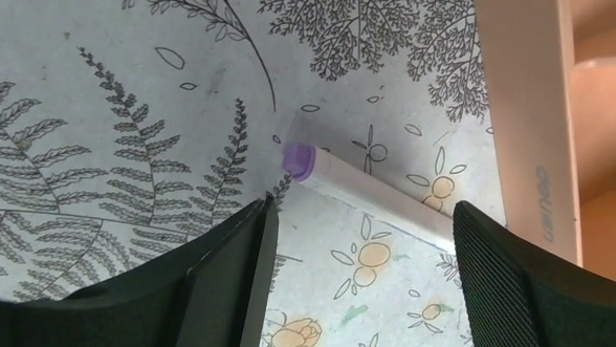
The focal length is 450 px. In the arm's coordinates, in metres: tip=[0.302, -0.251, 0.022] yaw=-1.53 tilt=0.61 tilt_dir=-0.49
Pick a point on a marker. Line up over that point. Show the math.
Marker: pixel (315, 169)
Where the gripper would land: (354, 193)
Offset right in the picture: about -0.014 m
Offset up in the picture: about 0.014 m
Picture right, in the arm's axes = (cos(yaw), sin(yaw)) = (cos(-1.53), sin(-1.53)) = (0.041, -0.999)
Picture up, in the arm's axes = (-sin(yaw), cos(yaw)) = (0.999, 0.041)
Move = offset right * picture right + offset up * picture up = -0.014 * (0.041, -0.999) + 0.014 * (0.999, 0.041) = (0.013, 0.015) m
Goal = tip + move = (0.302, -0.251) + (0.013, 0.015) = (0.315, -0.236) m
Distance to move = sqrt(0.013^2 + 0.015^2) = 0.01985 m
Lined up already (within 0.02 m)? 0.01985 < 0.02, so yes
